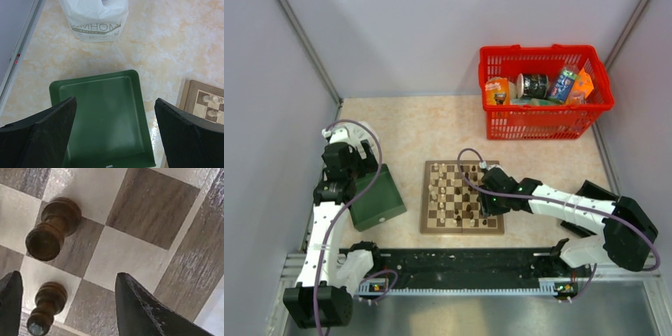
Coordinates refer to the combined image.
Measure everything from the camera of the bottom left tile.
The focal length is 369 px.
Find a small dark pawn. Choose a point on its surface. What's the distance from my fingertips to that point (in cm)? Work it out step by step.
Where the fingertips would meet: at (68, 282), depth ≈ 14.9 cm
Small dark pawn: at (45, 307), depth ≈ 16.9 cm
Forward = object depth − fingertip depth = 16.9 − 14.9 = 2.0 cm
Right of the fingertips ≈ -1.1 cm
Down from the fingertips ≈ 1.4 cm
Distance = √(forward² + right² + down²) = √(2.0² + (-1.1)² + 1.4²) = 2.7 cm
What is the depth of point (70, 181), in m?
0.16
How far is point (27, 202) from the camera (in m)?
0.17
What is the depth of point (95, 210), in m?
0.16
